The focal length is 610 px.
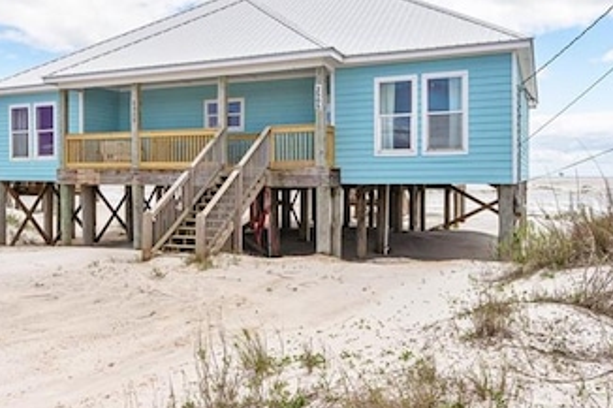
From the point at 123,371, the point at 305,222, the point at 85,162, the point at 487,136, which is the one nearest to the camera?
the point at 123,371

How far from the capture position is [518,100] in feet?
43.7

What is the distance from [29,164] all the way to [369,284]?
12.8 meters

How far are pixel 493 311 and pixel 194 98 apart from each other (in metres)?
13.1

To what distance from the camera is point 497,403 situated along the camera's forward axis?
13.3 feet

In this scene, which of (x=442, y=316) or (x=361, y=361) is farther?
(x=442, y=316)

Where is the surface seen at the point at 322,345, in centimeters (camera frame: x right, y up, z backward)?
(14, -134, -586)

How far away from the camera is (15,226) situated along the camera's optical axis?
2291cm

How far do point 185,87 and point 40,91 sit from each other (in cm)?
450

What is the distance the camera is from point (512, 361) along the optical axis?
4.87 metres

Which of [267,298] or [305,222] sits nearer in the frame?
[267,298]

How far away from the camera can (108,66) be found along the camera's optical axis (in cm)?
1553

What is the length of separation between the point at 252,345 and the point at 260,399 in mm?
1371

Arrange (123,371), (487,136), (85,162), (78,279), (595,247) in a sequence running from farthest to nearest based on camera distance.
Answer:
(85,162) > (487,136) > (78,279) > (595,247) > (123,371)

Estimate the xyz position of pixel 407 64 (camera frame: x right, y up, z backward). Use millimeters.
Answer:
(2254, 3163, -13870)

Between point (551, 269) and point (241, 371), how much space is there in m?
4.39

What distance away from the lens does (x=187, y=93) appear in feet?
56.3

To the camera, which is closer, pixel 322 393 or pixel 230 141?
pixel 322 393

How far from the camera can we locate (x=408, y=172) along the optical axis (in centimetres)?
1404

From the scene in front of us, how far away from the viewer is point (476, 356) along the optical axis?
198 inches

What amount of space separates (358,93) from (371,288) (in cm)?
651

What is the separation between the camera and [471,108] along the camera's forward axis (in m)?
13.4

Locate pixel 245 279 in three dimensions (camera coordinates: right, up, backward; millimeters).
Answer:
(-995, -1199, -9755)
